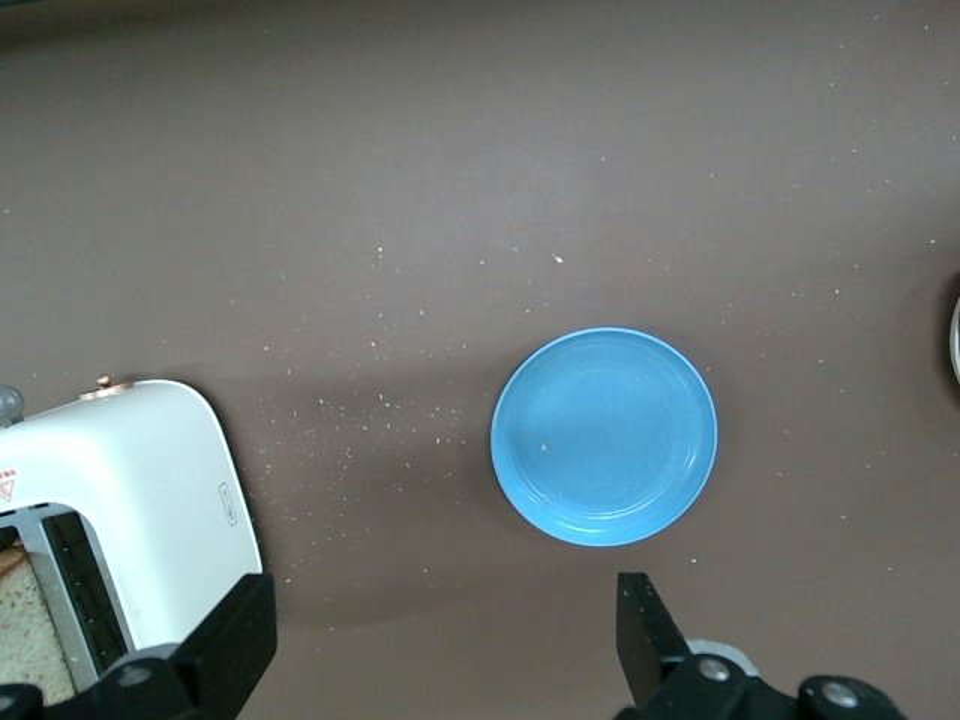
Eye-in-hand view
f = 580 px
(1) Suppose a robot must pull the toaster, not push it, so it lines up with the image centre. Which side of the toaster should the gripper hold, right or left?
Solution: right
(2) If air were blown at the toaster from the photo's middle outward, which way would the toaster be pushed, right or left?
Solution: left
